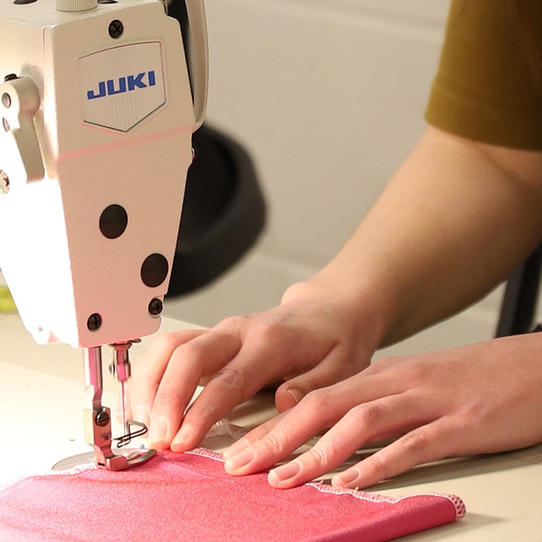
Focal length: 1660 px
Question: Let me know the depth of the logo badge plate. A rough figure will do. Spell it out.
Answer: Eighty-nine centimetres

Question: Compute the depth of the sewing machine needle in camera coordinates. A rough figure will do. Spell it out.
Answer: Ninety-eight centimetres

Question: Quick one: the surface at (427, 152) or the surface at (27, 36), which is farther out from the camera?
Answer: The surface at (427, 152)

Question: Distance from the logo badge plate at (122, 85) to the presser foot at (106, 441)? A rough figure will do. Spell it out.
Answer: Twenty-two centimetres

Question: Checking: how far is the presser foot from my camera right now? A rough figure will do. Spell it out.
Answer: Ninety-eight centimetres

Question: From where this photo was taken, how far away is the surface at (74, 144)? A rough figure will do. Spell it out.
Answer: Eighty-eight centimetres

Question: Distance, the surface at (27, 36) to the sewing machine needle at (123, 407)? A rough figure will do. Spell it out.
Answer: Twenty-three centimetres

